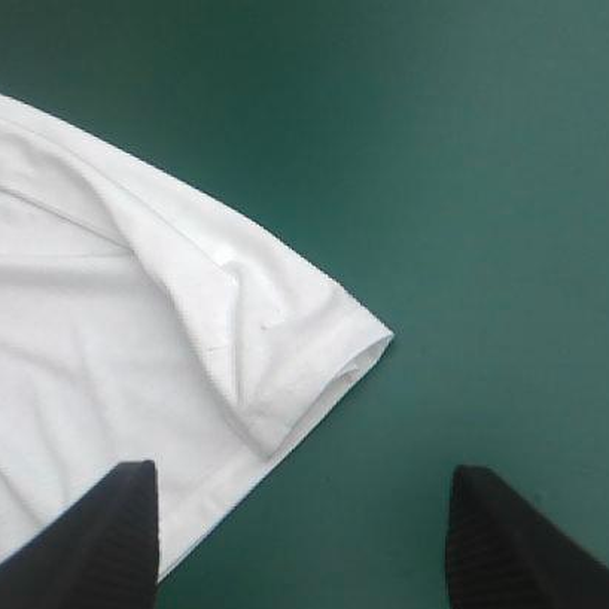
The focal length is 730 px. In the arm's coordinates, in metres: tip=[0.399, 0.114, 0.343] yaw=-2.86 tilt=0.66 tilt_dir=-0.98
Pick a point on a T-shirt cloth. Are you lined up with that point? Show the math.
T-shirt cloth: pixel (46, 313)
Where the gripper would land if it went straight down: (408, 520)
Offset right in the picture ~ -0.201 m
Offset up in the picture ~ 0.109 m
Picture right, in the arm's axes = (cos(yaw), sin(yaw)) = (cos(-2.86), sin(-2.86)) = (-0.961, -0.278)
Picture up, in the arm's axes = (-sin(yaw), cos(yaw)) = (0.278, -0.961)
Move = offset right * picture right + offset up * picture up = -0.201 * (-0.961, -0.278) + 0.109 * (0.278, -0.961) = (0.223, -0.049) m
Target = tip + move = (0.399, 0.114) + (0.223, -0.049) = (0.622, 0.065) m
Distance to move = sqrt(0.223**2 + (-0.049)**2) = 0.228 m
Lined up (within 0.02 m)? 0.228 >= 0.02, so no
